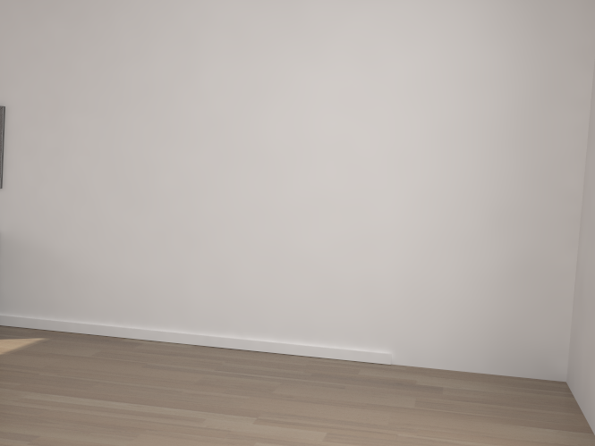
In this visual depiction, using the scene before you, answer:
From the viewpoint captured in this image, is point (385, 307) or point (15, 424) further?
point (385, 307)

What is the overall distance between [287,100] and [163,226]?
3.53ft

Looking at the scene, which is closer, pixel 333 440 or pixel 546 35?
pixel 333 440

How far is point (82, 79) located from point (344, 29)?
5.36 ft

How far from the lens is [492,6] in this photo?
441cm

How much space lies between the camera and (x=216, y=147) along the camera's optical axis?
15.7ft

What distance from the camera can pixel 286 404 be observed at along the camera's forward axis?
3.67 metres

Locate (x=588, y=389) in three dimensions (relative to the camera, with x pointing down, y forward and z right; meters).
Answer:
(0.79, 3.69, 1.38)

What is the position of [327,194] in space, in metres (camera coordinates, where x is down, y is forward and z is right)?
(-0.17, 4.65, 0.18)

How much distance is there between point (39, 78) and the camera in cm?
499

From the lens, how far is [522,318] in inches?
175

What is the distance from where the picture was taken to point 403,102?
454 cm

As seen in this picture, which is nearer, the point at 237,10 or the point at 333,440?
the point at 333,440

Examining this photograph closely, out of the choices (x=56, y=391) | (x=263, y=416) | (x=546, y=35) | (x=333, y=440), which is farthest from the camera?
(x=546, y=35)

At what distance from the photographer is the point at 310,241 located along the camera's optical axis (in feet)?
15.4

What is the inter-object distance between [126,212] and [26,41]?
1223 millimetres

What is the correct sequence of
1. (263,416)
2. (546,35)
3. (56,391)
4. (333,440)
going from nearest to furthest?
1. (333,440)
2. (263,416)
3. (56,391)
4. (546,35)

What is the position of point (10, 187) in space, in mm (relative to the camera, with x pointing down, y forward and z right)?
(-222, 5061, -1785)

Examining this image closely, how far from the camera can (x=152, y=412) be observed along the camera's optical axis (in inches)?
136

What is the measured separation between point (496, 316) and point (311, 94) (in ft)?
5.48

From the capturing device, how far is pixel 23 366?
412cm

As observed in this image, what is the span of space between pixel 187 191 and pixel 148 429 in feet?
6.25

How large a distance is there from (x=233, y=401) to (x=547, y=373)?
1.87 meters
